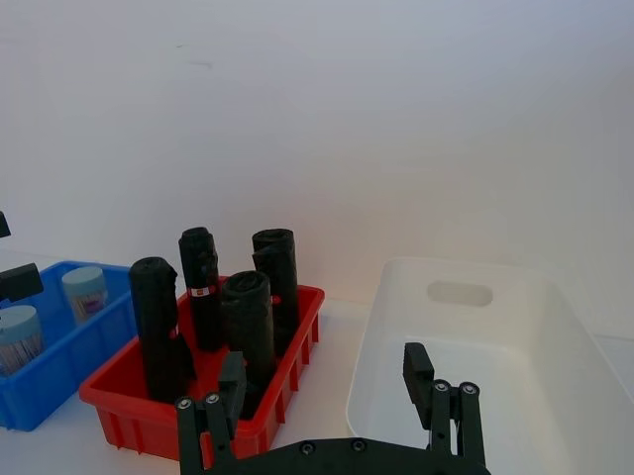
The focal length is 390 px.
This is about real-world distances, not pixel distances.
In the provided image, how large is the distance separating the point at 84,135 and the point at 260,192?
32.1 cm

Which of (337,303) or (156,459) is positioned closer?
(156,459)

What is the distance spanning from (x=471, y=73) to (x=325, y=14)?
19.2cm

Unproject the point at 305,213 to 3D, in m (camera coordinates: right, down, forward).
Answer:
(-0.015, -0.037, 0.590)

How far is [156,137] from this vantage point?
612mm

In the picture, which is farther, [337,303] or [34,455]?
[337,303]

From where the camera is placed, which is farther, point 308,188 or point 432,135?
point 308,188

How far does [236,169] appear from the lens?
1.952 feet

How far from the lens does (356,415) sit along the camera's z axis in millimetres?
320

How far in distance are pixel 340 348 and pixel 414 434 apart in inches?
6.03

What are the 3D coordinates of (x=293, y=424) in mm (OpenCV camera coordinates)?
(-23, 195, 407)

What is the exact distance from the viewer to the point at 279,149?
22.19 inches

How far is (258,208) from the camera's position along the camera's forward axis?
61.0cm

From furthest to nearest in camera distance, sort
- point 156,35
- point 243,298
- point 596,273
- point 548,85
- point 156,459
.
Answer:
point 156,35 > point 596,273 > point 548,85 > point 156,459 > point 243,298

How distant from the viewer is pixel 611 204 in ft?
1.533

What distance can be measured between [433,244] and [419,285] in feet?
0.259

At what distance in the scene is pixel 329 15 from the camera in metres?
0.478

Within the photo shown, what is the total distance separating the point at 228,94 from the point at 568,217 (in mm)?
482

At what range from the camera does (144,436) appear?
0.358 metres

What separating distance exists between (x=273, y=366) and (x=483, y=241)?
331mm

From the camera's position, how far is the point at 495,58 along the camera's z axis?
44.5 centimetres

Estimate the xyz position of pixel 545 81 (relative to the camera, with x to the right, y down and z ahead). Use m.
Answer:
(0.262, -0.178, 0.440)

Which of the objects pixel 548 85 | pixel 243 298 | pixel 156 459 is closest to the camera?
pixel 243 298
